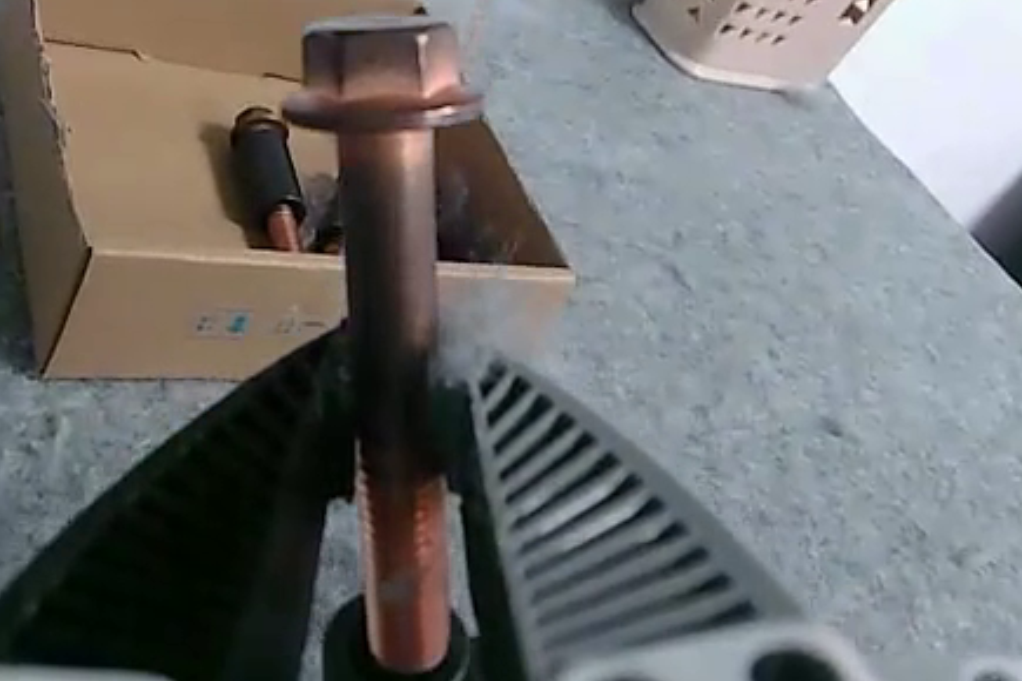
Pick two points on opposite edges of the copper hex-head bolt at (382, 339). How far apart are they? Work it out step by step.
True size ~ 7.3 cm
Endpoints: (382, 17), (382, 665)
Size in the image = 665 - 17 = 648 px
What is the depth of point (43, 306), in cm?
27.5
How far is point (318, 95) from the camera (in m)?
0.11
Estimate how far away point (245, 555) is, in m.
0.10
